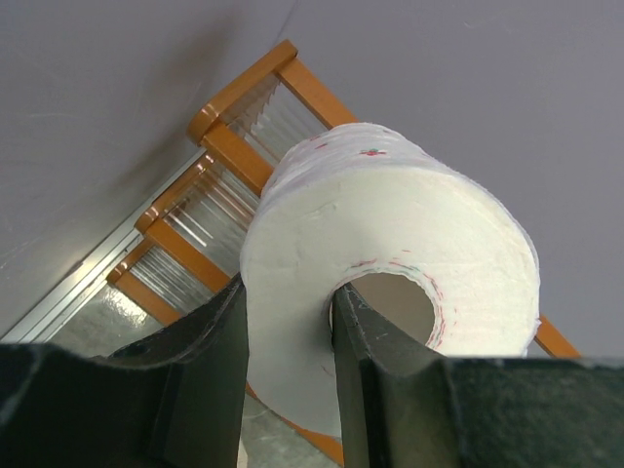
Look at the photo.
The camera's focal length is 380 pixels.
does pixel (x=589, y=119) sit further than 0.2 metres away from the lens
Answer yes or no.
yes
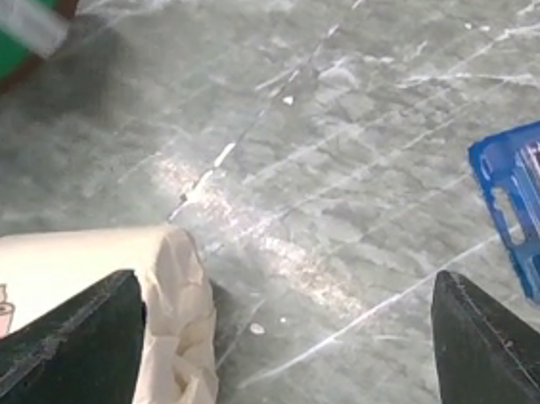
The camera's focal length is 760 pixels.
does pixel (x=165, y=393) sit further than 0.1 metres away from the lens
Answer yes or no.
yes
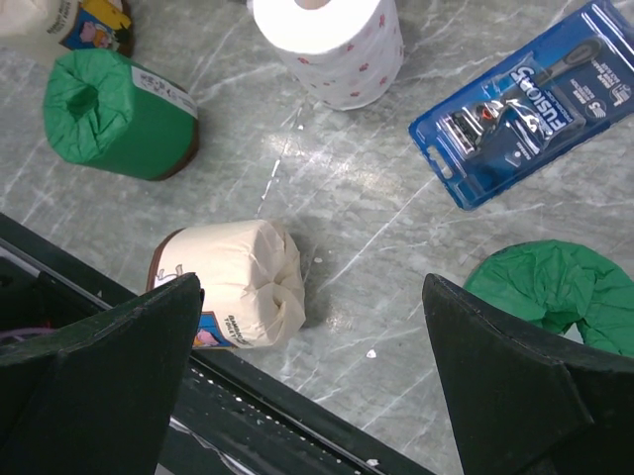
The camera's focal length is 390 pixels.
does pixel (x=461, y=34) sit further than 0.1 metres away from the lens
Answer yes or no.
yes
